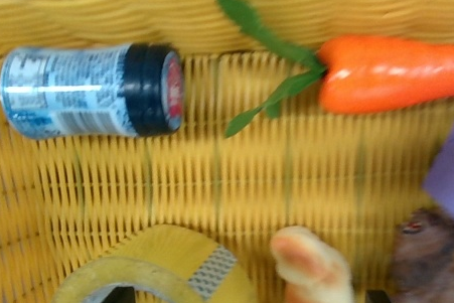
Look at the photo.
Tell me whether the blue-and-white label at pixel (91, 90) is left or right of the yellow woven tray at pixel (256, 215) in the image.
Left
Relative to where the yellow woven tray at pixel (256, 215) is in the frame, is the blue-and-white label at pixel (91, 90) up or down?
Up
